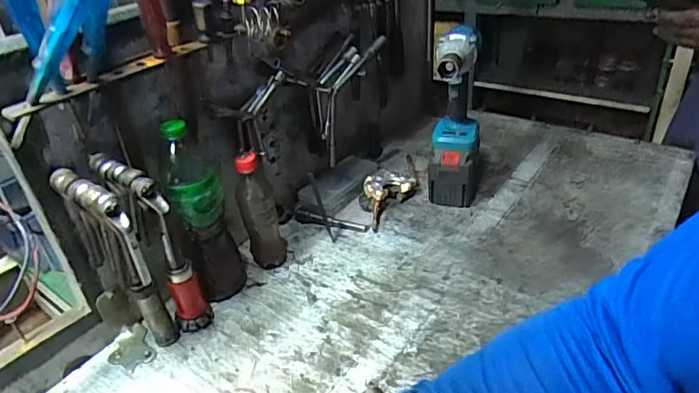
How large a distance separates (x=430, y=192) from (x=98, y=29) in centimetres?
57.2

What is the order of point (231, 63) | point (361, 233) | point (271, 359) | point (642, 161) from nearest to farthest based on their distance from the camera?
point (271, 359)
point (231, 63)
point (361, 233)
point (642, 161)

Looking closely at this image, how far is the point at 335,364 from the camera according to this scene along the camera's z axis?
2.026 ft

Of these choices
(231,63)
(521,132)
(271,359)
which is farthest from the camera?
(521,132)

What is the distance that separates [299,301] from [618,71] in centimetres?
148.9

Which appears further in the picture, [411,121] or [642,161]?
[411,121]

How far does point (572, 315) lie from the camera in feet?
1.187

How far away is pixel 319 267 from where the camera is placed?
2.521 ft

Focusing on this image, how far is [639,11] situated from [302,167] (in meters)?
1.255

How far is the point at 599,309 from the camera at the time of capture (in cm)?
35.0

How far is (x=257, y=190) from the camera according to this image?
718 millimetres

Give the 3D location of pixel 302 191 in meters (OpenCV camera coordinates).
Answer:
(-0.083, -0.009, 0.883)

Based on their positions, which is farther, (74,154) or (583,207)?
(583,207)

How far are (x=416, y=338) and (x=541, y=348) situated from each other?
30.2cm

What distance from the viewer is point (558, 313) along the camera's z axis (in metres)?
0.371

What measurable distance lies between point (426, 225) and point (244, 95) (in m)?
0.360

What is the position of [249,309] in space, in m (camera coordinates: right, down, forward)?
(-0.143, 0.162, 0.707)

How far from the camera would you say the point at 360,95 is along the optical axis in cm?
98.6

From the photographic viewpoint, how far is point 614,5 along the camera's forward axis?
4.864ft

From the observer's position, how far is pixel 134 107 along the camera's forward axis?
61.1 centimetres

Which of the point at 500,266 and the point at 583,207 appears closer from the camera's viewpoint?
the point at 500,266

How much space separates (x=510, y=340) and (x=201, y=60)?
1.657 feet

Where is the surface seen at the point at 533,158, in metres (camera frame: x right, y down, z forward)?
(0.364, -0.075, 0.976)
